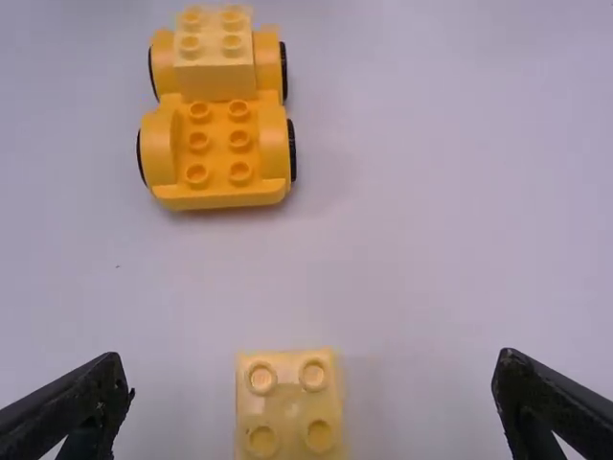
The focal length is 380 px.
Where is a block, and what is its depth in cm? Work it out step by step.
Pixel: (288, 390)
Edge pixels: (237, 404), (342, 404)
Apparent size = 342 − 237 = 105 px
Real size ≈ 3.1 cm
Depth = focal length × real size ÷ apparent size = 380 × 3.1 ÷ 105 = 11.2 cm
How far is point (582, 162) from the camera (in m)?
0.182
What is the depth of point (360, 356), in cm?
13.6
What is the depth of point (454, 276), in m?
0.152
